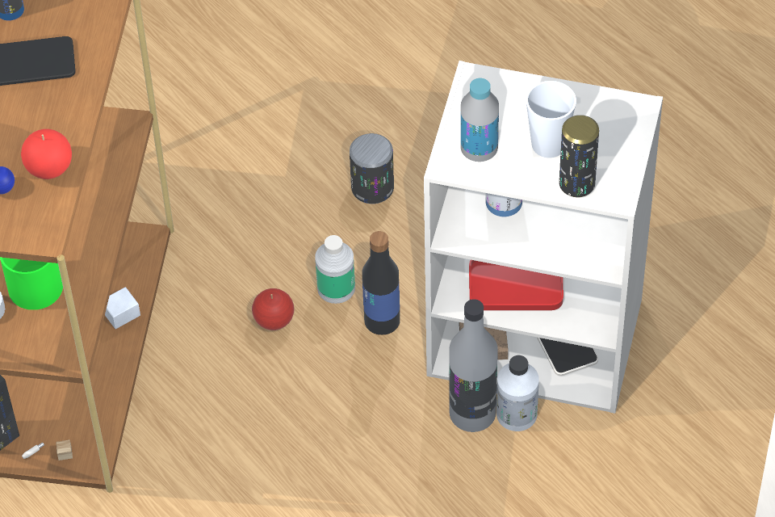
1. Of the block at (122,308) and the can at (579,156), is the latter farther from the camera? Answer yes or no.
no
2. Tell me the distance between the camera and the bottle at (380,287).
13.7 feet
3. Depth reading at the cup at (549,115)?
12.5 feet
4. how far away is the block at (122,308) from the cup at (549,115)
2.8 feet
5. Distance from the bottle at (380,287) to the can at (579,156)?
2.0 feet
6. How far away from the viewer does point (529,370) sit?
13.4 feet
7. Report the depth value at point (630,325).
13.6 feet
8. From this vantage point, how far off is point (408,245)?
14.4 feet
